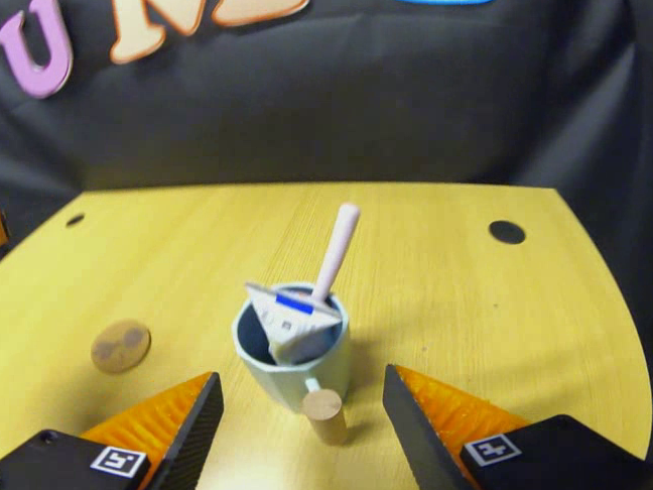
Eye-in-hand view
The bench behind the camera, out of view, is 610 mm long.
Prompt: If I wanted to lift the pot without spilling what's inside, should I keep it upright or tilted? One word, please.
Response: Upright

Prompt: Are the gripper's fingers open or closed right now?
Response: They're open

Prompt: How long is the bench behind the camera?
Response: The bench behind the camera is 610 mm long.

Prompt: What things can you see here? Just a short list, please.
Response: Table, pot with handle, white object, pale stick, brown disc, letters, dark cloth, gripper

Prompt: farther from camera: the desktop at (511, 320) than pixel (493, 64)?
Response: no

